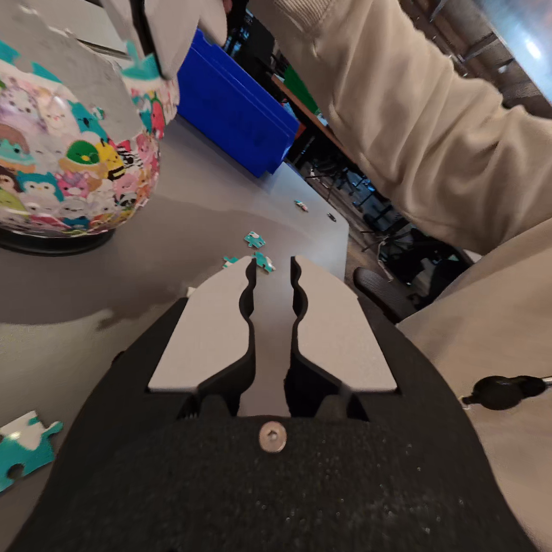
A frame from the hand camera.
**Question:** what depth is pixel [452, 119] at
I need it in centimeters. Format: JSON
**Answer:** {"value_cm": 26.4}

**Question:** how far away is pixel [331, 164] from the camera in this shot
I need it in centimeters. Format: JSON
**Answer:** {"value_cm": 291.3}

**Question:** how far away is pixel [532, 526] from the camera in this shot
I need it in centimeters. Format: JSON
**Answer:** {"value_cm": 15.8}

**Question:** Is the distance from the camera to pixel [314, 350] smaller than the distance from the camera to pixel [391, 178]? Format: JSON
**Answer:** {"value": true}

